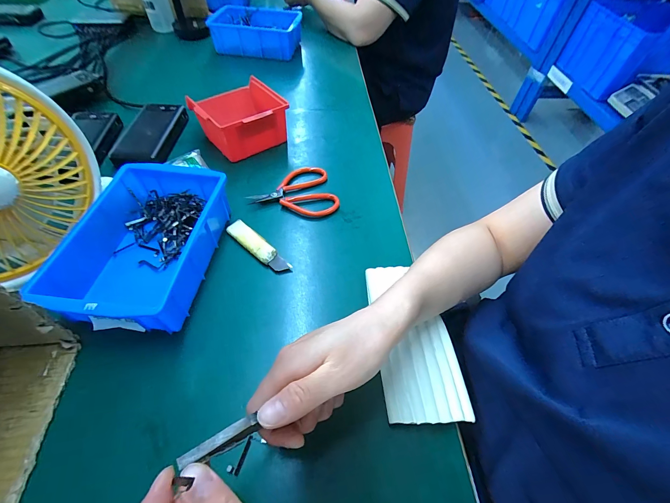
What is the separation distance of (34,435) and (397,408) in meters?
0.316

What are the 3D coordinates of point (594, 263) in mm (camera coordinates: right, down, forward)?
(186, 9, 218)

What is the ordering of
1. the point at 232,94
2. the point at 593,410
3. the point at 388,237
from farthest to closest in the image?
1. the point at 232,94
2. the point at 388,237
3. the point at 593,410

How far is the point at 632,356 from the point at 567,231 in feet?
0.380

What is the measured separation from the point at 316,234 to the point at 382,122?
0.804m

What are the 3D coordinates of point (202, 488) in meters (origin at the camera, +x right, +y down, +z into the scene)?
(-0.069, 0.124, 0.158)

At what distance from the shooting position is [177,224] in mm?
383

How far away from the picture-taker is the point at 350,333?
0.219 m

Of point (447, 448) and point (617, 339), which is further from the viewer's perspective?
point (447, 448)

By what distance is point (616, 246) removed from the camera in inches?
8.19

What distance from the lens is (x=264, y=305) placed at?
13.70 inches

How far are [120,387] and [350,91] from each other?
0.694 metres

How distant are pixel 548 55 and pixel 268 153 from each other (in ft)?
6.880

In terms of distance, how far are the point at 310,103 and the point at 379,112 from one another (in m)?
0.466

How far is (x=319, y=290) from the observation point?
0.364 meters

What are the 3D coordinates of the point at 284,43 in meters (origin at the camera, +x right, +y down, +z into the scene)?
(-0.121, -0.499, 0.731)

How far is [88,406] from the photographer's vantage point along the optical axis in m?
0.279

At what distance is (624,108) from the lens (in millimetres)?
1493

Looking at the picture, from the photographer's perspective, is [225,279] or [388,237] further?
[388,237]

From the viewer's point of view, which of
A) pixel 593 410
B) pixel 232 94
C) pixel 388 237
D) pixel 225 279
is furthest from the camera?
pixel 232 94

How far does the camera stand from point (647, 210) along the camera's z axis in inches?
7.80

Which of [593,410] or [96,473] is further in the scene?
[96,473]

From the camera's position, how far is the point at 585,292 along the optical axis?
0.215 metres
